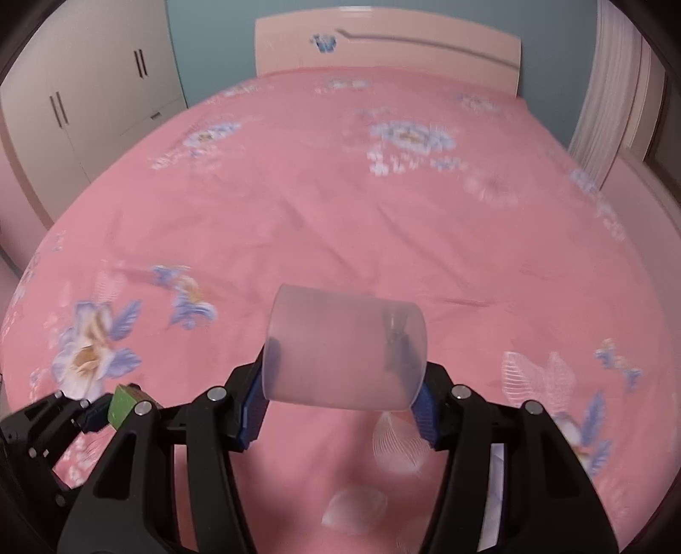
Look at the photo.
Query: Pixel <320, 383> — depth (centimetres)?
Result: About 8.5 cm.
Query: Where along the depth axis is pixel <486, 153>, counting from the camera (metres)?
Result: Somewhere near 0.513 m.
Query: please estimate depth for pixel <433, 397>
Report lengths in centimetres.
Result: The depth is 7.6 cm.
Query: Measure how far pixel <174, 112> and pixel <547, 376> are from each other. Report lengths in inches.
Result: I get 108.9 in.
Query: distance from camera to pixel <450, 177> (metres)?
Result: The depth is 0.433 m.
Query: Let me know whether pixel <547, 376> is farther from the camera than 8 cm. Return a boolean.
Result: True
